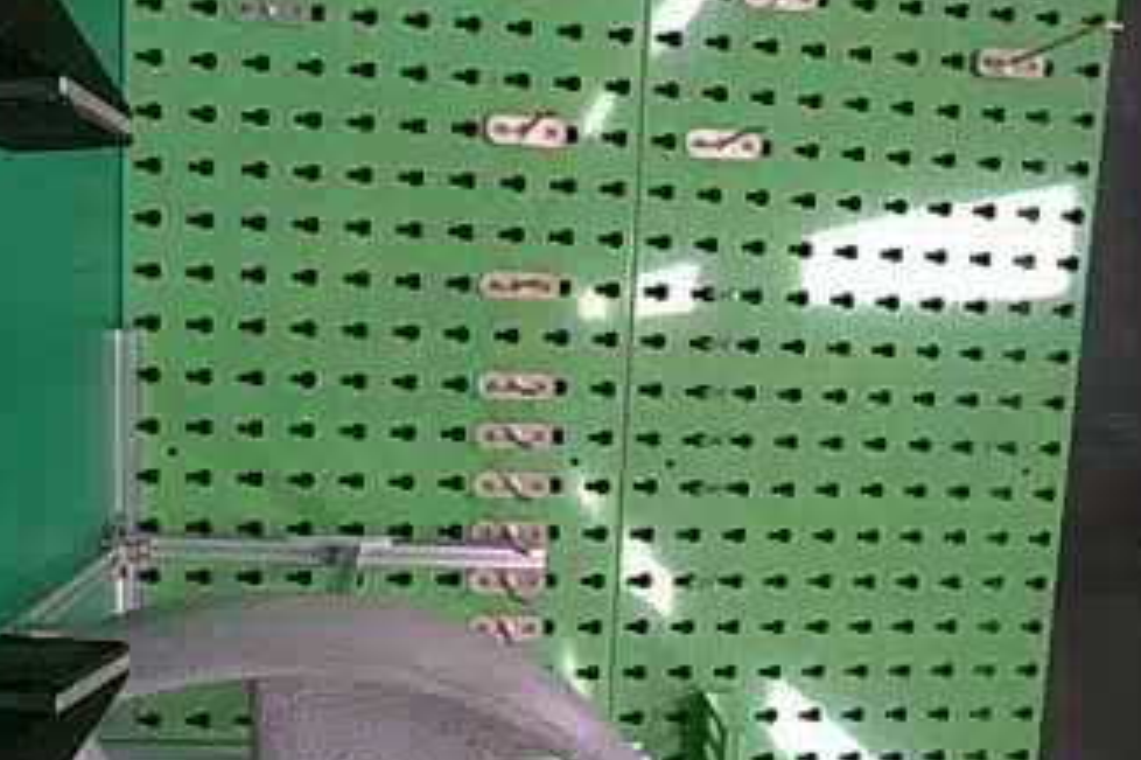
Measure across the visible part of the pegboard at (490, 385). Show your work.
True size ≈ 97.0 cm
Edges: (145, 385), (1072, 385)
Size in the image = 1072 − 145 = 927 px
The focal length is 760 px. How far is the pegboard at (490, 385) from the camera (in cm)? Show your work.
Distance from the camera = focal length × true size ÷ size in the image = 760 × 97.0 ÷ 927 = 79.5 cm
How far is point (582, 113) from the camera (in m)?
0.744
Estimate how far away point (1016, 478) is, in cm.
81.5
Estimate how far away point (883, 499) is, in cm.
80.3
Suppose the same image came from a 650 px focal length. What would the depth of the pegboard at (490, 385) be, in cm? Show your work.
Distance from the camera = focal length × true size ÷ size in the image = 650 × 97.0 ÷ 927 = 68.0 cm
